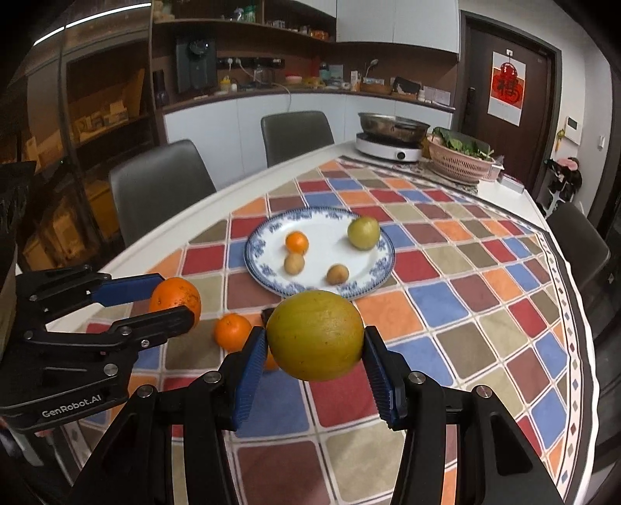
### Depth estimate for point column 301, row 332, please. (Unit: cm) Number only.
10.0

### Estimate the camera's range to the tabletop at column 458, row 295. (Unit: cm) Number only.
28.7

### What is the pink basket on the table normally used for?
Holding or draining fruit and vegetables.

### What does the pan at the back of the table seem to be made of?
Metal.

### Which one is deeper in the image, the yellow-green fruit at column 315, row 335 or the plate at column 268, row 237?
plate

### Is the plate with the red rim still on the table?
The plate's rim is blue and white, not red.

